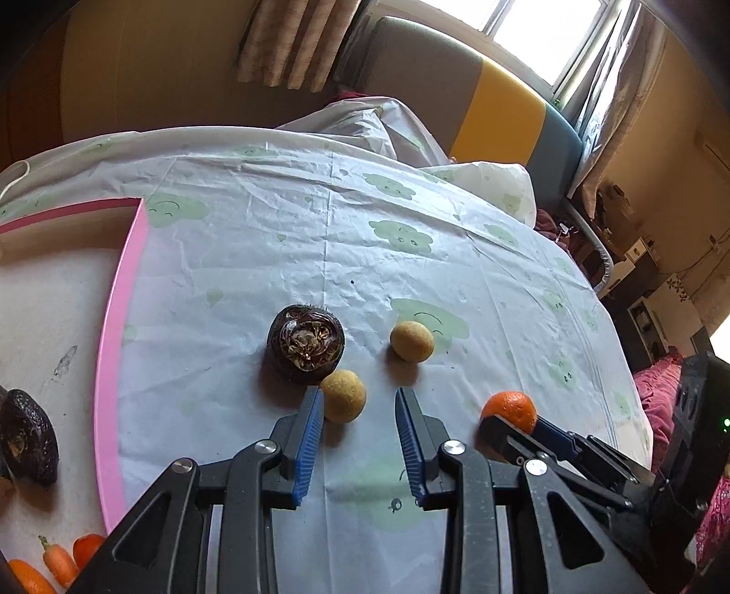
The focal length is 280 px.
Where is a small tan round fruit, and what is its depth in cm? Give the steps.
Location: (343, 395)
Edge pixels: (339, 369), (349, 422)
Span in the image = sqrt((349 - 339)**2 + (422 - 369)**2) = 54 px
True span ~ 2.8 cm
Depth = focal length * true span / span in the image = 280 * 2.8 / 54 = 14.5 cm
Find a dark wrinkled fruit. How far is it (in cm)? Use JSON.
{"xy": [306, 343], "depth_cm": 14.0}
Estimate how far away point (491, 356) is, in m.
0.21
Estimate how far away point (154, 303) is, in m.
0.14
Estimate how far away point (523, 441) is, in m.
0.13
